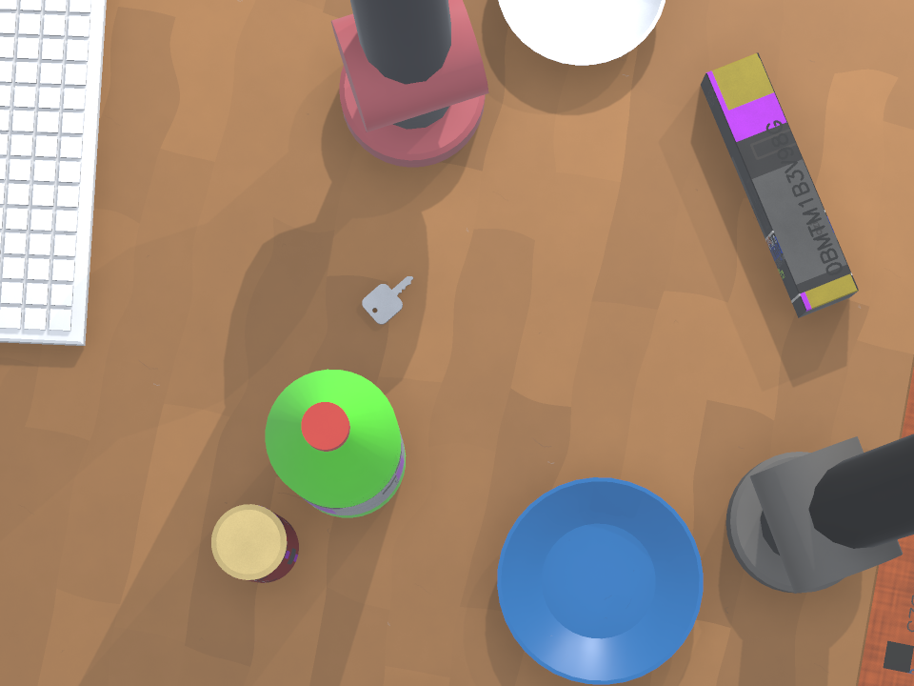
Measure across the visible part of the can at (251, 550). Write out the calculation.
Actual span: about 5.1 cm
Endpoints: (238, 578), (271, 511)
Apparent span = sqrt((271 - 238)^2 + (578 - 511)^2) = 75 px
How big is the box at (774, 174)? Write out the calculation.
Actual span: about 19.8 cm
Endpoints: (728, 64), (829, 305)
Apparent span = sqrt((829 - 728)^2 + (305 - 64)^2) = 261 px
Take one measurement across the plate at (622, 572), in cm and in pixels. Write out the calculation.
Actual span: about 15.3 cm
Endpoints: (503, 613), (697, 548)
Apparent span = sqrt((697 - 503)^2 + (613 - 548)^2) = 205 px
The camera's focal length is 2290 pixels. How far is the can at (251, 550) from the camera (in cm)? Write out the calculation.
Distance = focal length * actual span / apparent span = 2290 * 5.1 / 75 = 155.7 cm
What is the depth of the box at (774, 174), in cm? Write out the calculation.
Distance = focal length * actual span / apparent span = 2290 * 19.8 / 261 = 173.7 cm
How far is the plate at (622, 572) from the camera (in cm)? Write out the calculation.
Distance = focal length * actual span / apparent span = 2290 * 15.3 / 205 = 170.9 cm
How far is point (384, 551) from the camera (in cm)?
173.1
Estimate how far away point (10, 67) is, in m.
1.758
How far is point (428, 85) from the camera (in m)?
1.614
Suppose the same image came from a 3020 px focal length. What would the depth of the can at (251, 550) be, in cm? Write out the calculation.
Distance = focal length * actual span / apparent span = 3020 * 5.1 / 75 = 205.4 cm
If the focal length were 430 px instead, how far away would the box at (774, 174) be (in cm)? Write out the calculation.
Distance = focal length * actual span / apparent span = 430 * 19.8 / 261 = 32.6 cm
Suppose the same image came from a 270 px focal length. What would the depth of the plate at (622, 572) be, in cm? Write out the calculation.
Distance = focal length * actual span / apparent span = 270 * 15.3 / 205 = 20.2 cm
